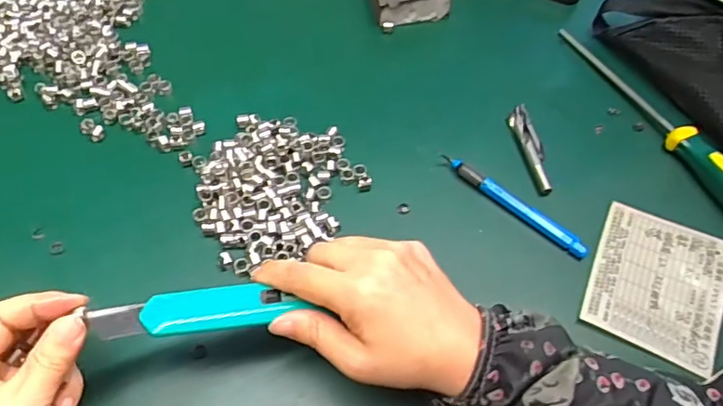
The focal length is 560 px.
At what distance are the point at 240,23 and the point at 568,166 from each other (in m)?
0.323

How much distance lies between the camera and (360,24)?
528 millimetres

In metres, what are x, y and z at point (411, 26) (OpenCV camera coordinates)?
(0.047, -0.167, 0.532)

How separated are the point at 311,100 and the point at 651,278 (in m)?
0.296

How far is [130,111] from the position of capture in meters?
0.448

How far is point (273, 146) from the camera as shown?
0.427m

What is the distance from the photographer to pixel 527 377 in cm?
27.3

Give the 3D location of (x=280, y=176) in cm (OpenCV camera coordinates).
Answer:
(-6.0, -1.9, 41.7)

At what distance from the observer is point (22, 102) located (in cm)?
45.2

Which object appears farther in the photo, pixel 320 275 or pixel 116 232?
pixel 116 232

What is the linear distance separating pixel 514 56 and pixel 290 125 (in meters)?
0.213

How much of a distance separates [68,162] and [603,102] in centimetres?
44.0

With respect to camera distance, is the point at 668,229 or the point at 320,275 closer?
the point at 320,275

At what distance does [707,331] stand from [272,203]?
0.313 meters

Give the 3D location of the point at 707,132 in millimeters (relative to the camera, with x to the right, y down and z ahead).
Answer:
(293, -60, 468)

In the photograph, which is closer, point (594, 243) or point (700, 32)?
point (594, 243)

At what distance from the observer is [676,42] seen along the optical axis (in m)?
0.479

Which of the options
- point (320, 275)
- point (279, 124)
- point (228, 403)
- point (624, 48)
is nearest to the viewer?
point (320, 275)

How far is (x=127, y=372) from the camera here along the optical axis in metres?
0.338

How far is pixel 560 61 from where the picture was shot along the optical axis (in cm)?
49.8

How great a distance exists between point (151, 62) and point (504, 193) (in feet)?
1.040

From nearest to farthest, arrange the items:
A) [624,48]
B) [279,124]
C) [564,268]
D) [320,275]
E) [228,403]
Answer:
[320,275]
[228,403]
[564,268]
[279,124]
[624,48]

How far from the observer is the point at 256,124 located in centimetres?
44.3
